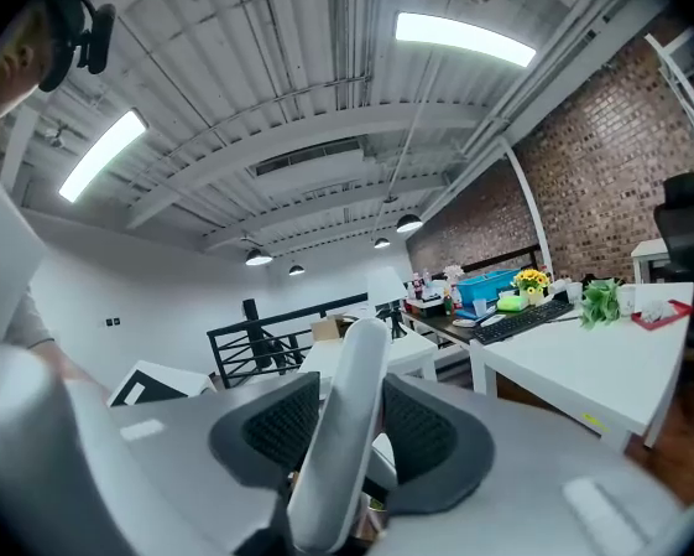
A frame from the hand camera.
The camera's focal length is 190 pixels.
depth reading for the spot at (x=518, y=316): 0.6 m
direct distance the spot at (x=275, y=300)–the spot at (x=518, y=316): 5.7 m
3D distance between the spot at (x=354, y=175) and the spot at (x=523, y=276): 2.6 m
